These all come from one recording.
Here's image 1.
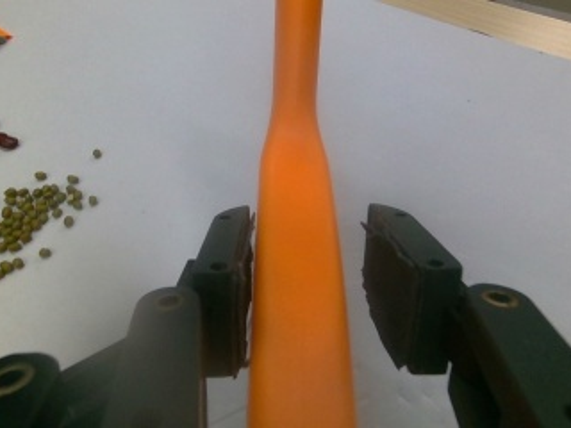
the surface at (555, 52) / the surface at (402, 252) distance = 12.8 in
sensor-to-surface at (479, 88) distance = 9.9 in
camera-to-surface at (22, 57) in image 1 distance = 10.1 in
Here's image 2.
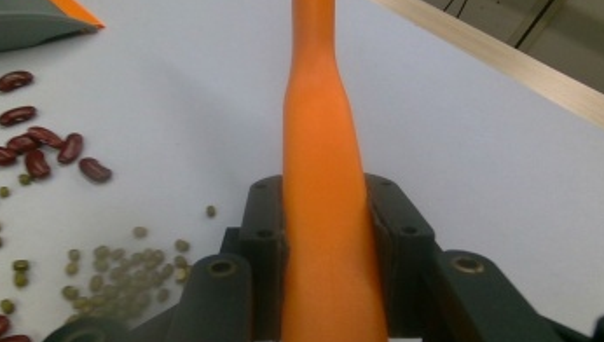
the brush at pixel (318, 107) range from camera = 3.6 in
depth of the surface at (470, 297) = 2.4 in
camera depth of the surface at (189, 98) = 8.1 in
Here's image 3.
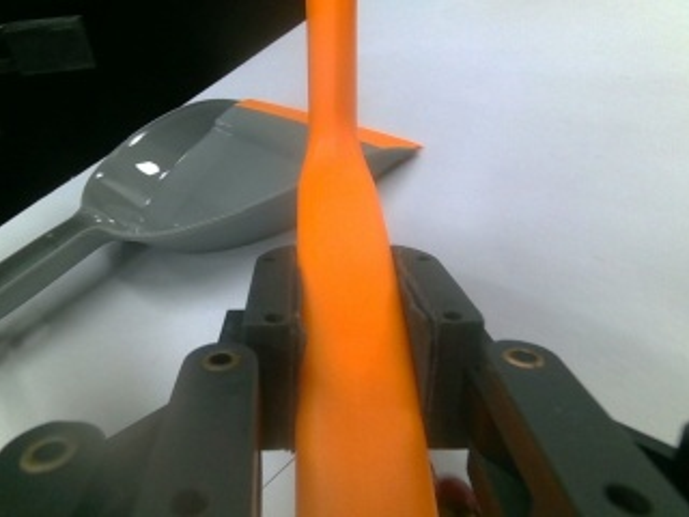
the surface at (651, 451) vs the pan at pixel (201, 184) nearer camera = the surface at (651, 451)
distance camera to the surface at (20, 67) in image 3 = 8.1 in
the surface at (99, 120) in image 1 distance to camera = 8.7 in
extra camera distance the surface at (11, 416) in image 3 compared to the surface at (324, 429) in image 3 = 4.8 in
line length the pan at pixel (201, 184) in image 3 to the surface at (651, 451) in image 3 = 10.5 in
